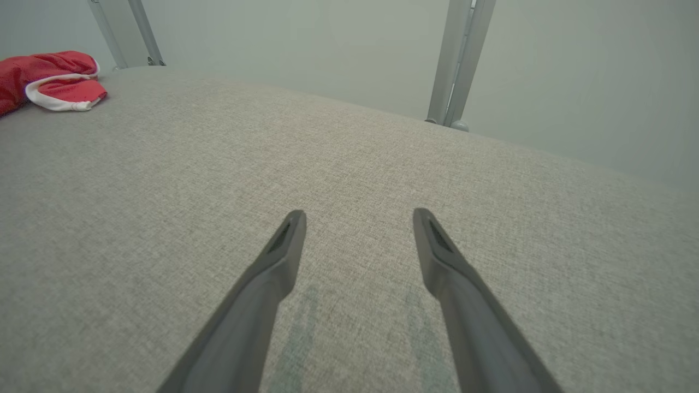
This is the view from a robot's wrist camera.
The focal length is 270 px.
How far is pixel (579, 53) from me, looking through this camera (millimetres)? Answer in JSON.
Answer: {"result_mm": 383}
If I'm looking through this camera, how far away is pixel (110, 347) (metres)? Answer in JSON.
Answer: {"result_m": 0.108}
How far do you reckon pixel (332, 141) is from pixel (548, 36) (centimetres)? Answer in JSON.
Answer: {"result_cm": 40.3}
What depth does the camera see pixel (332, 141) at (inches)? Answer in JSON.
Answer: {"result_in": 9.1}
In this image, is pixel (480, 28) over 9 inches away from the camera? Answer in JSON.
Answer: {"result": true}
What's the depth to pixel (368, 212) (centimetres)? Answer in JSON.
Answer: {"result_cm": 16.3}
